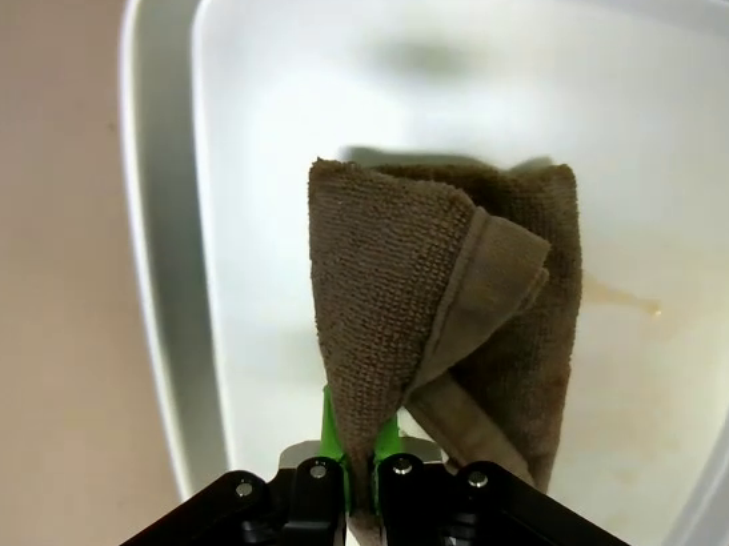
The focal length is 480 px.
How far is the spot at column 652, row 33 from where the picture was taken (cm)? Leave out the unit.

14.0

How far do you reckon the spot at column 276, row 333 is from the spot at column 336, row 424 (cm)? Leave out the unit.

8.6

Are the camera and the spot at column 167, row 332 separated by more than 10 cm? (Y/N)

Y

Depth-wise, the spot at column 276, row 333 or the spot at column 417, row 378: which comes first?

spot at column 417, row 378

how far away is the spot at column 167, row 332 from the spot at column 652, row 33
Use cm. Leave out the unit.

21.3

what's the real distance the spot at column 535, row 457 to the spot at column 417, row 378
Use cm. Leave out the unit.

7.2

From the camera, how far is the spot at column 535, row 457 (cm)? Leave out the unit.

15.0

